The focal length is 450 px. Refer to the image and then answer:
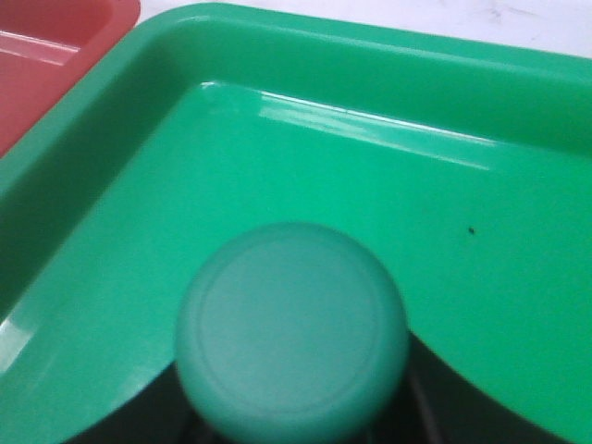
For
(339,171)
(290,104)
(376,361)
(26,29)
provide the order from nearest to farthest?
(376,361), (339,171), (290,104), (26,29)

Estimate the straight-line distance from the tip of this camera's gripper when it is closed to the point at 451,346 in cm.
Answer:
5.5

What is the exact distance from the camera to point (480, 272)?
0.515 feet

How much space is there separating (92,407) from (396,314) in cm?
11.2

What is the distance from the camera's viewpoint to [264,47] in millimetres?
206

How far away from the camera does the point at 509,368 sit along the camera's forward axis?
0.138 meters

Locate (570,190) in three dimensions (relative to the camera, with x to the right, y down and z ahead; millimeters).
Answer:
(105, -8, 173)

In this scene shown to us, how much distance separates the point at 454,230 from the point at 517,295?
3.0 centimetres

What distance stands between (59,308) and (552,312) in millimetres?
165

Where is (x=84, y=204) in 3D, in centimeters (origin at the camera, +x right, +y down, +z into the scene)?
(-8.3, -0.3, 18.2)

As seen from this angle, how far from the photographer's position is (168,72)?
21.3 cm

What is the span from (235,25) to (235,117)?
40 mm

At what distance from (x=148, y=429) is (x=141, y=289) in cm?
10.4

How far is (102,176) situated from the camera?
0.188 metres

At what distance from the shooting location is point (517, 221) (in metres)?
0.168

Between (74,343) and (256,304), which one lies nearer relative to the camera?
(256,304)

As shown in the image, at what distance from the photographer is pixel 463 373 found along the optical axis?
0.453ft

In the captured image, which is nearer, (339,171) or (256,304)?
(256,304)

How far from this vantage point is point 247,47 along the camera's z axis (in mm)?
209

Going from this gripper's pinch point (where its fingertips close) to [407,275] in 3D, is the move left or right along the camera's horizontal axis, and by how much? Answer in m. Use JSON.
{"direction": "right", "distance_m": 0.037}

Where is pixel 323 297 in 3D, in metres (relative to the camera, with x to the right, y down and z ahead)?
(0.005, 0.014, 0.075)

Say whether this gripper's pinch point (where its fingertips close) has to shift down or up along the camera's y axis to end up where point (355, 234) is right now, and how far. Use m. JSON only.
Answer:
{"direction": "up", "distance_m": 0.023}

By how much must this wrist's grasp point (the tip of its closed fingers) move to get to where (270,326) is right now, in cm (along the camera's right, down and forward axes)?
(-0.7, -1.4, -4.5)

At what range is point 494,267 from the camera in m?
0.158

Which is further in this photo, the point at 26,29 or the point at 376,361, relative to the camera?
the point at 26,29

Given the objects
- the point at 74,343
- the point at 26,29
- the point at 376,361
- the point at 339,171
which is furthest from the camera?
the point at 26,29
